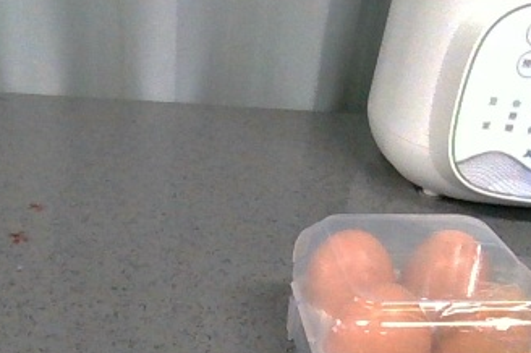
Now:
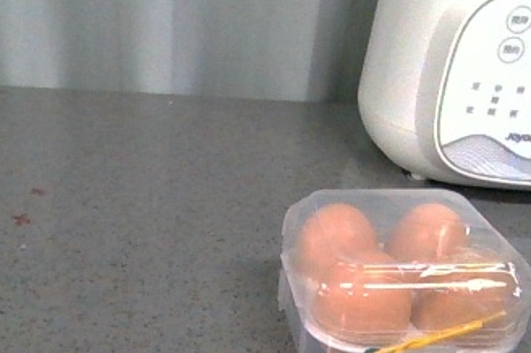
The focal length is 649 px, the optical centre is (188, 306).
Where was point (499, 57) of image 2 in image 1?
[518, 71]
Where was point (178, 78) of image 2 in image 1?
[182, 85]
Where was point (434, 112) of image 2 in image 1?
[449, 127]
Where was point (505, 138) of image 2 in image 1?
[523, 155]
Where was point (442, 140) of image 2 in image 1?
[457, 156]
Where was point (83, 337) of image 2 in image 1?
out of view
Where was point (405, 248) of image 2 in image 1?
[425, 281]
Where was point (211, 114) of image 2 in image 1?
[215, 123]
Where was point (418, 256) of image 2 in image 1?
[440, 292]
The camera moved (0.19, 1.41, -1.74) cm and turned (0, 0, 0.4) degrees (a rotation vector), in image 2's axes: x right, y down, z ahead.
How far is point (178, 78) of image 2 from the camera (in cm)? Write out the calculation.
Match in image 1: (182, 85)
Lens distortion: small
Corrected for the turn = (182, 85) rotated by (0, 0, -0.4) degrees = (180, 85)
Shift in y = 85 − 78 = 7 px, too small to triangulate
Estimated depth ≈ 71.8 cm
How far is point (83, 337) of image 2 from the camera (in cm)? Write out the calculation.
Match in image 1: out of view, so can't triangulate
Estimated depth ≈ 31.6 cm
